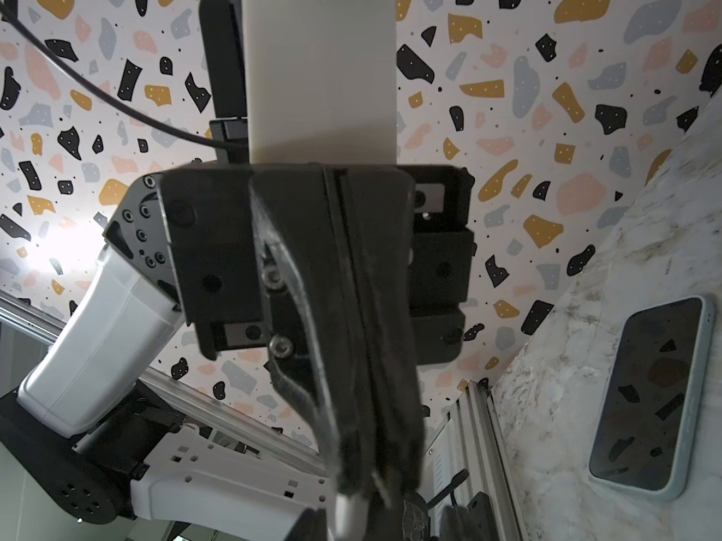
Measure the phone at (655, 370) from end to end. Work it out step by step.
Physical size ≈ 14.7 cm
Edges: (633, 493), (667, 304)
Size in pixels = √((667 − 633)² + (493 − 304)²) = 192 px
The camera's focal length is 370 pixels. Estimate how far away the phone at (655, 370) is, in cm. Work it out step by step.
Depth = focal length × physical size ÷ size in pixels = 370 × 14.7 ÷ 192 = 28.3 cm
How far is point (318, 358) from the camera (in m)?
0.06
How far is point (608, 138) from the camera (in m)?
0.48
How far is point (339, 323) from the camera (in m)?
0.06
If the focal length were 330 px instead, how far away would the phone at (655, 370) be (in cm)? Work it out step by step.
Depth = focal length × physical size ÷ size in pixels = 330 × 14.7 ÷ 192 = 25.3 cm
